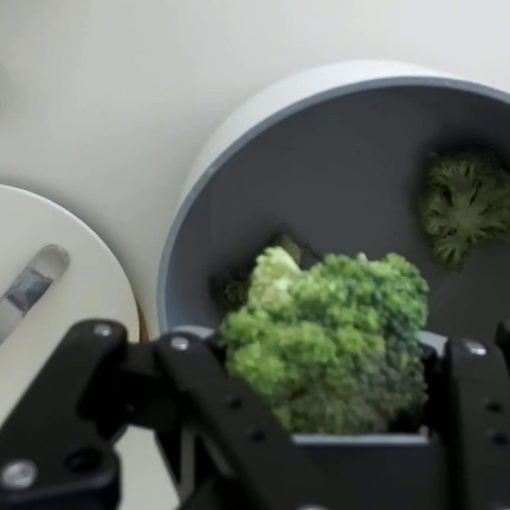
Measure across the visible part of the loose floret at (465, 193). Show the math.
Real size ≈ 5.8 cm
Edge pixels: (450, 153), (484, 242)
Apparent size = √((484 − 450)² + (242 − 153)²) = 95 px
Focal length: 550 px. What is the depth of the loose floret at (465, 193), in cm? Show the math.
Distance from the camera = focal length × real size / apparent size = 550 × 5.8 / 95 = 33.6 cm
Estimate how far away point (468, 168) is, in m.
0.309
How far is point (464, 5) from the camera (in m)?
0.298
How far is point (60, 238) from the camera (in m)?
0.360
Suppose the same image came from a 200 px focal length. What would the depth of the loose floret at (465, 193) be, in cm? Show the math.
Distance from the camera = focal length × real size / apparent size = 200 × 5.8 / 95 = 12.2 cm
